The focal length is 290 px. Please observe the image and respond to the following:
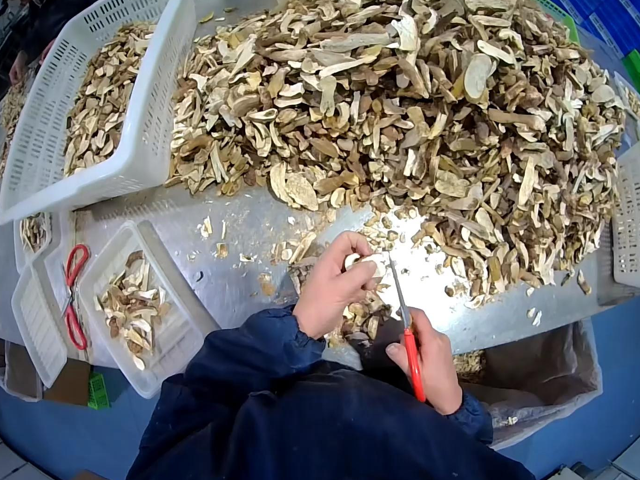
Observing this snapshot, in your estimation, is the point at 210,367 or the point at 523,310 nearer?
the point at 210,367

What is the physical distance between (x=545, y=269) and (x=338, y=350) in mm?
403

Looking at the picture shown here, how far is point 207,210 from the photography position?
44.9 centimetres

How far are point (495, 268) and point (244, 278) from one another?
40.4 centimetres

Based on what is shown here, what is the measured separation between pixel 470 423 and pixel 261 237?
403 mm

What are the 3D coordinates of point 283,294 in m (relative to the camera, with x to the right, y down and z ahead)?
(-0.057, 0.083, 0.430)

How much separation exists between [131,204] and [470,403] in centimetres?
65.0

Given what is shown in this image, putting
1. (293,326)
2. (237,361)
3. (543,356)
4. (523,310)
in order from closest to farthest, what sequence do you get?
(293,326)
(237,361)
(523,310)
(543,356)

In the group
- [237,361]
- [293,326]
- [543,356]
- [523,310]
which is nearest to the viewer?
[293,326]

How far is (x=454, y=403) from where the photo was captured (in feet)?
0.948

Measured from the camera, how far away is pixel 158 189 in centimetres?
45.6

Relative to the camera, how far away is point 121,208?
459 millimetres

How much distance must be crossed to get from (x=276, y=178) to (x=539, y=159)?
1.294 feet

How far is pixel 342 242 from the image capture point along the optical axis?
12.52 inches

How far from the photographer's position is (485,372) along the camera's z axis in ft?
3.060

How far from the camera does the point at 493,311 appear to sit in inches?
16.66

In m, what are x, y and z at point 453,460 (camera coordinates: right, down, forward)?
(0.123, 0.208, 0.189)

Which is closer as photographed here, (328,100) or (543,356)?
(328,100)

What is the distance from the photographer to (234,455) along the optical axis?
0.168m

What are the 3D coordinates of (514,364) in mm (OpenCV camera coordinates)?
(666, 424, 750)

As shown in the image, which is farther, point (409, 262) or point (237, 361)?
point (409, 262)

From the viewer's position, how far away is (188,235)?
44.5cm

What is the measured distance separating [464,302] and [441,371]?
173mm
